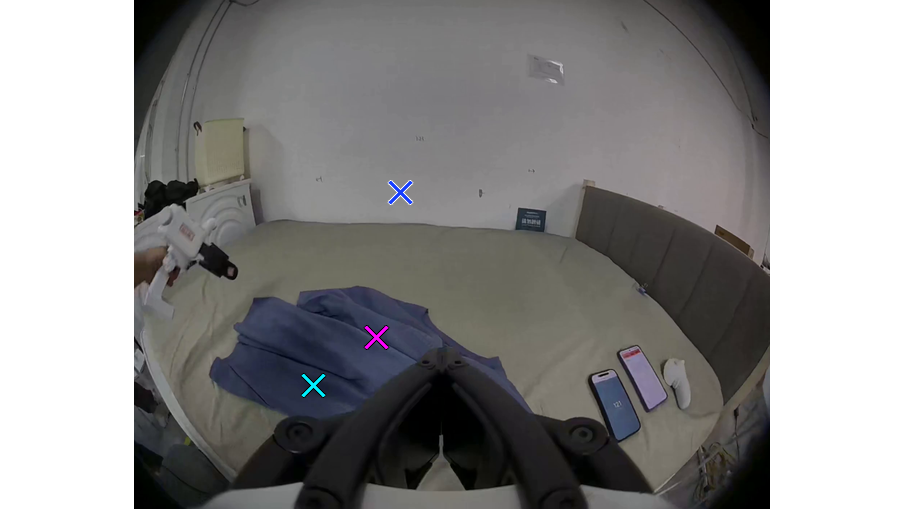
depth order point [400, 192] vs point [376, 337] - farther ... point [400, 192]
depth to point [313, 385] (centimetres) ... 22.0
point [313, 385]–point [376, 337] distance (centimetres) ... 14.1
